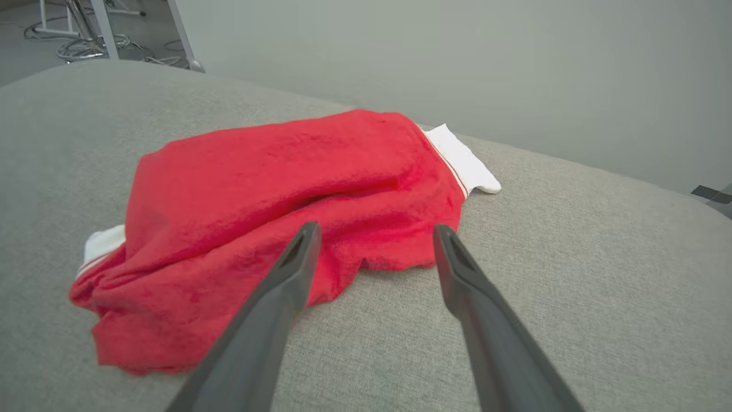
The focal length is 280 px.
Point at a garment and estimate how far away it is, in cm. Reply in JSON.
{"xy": [349, 170], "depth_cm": 19.8}
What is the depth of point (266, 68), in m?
0.67
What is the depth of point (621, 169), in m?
0.49
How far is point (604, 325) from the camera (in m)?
0.20
